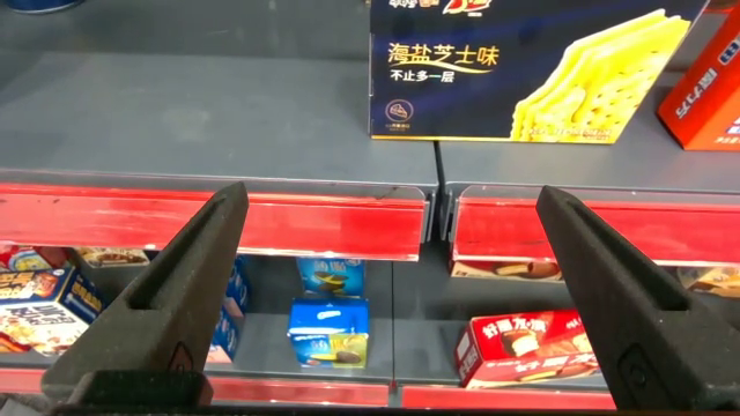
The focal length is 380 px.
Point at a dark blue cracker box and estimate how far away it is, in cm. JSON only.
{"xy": [532, 69], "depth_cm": 20.9}
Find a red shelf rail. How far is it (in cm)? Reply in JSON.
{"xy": [335, 220], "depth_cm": 22.7}
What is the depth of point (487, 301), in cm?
59.7
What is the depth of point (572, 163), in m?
0.235
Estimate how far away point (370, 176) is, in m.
0.231
